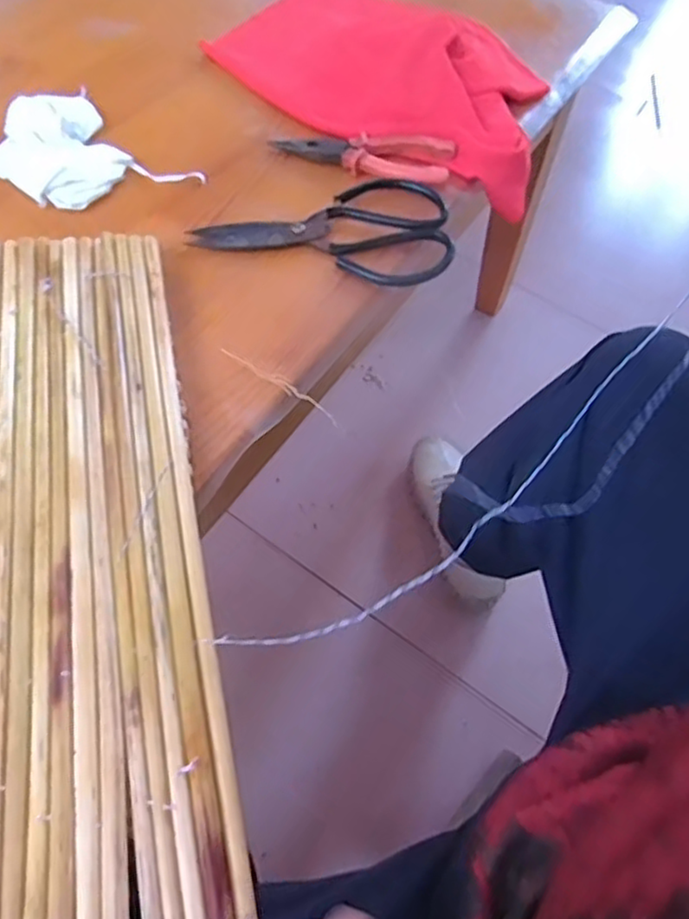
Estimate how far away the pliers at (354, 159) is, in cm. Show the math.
Edges: (270, 141), (448, 167)
Physical span parallel to the image plane ≈ 15.2 cm
Span in the image = √((448 − 270)² + (167 − 141)²) = 180 px
Focal length ≈ 680 px
Distance = focal length × physical span / span in the image = 680 × 15.2 / 180 = 57.4 cm
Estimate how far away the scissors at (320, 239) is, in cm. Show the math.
Edges: (188, 239), (451, 239)
Physical span parallel to the image plane ≈ 21.1 cm
Span in the image = 451 − 188 = 263 px
Distance = focal length × physical span / span in the image = 680 × 21.1 / 263 = 54.6 cm
